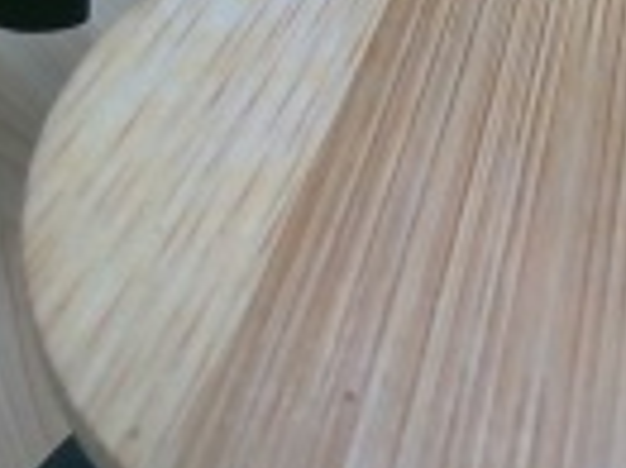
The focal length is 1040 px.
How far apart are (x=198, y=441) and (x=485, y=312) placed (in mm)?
17

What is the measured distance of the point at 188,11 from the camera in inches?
3.25

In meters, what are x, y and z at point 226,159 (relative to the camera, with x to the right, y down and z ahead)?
(-0.005, -0.005, 0.070)

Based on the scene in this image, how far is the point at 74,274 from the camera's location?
0.064m

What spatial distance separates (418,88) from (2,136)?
0.260 metres

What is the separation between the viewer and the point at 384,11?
3.17 inches

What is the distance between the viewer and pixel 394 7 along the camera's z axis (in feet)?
0.266

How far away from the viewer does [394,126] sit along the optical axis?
0.071 m

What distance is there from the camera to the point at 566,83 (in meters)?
0.072

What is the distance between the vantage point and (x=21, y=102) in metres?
0.330

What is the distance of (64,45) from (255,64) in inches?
11.48

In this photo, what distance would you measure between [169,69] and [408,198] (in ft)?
0.072

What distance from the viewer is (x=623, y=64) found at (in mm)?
73

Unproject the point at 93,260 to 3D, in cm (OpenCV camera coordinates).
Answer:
(-1.3, 0.2, 6.5)

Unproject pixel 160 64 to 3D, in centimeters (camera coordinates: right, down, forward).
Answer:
(-1.0, -1.2, 7.8)

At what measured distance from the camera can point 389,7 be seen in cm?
8.1

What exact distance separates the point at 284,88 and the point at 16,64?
29.2 centimetres

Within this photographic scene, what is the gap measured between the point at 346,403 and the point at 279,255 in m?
0.012
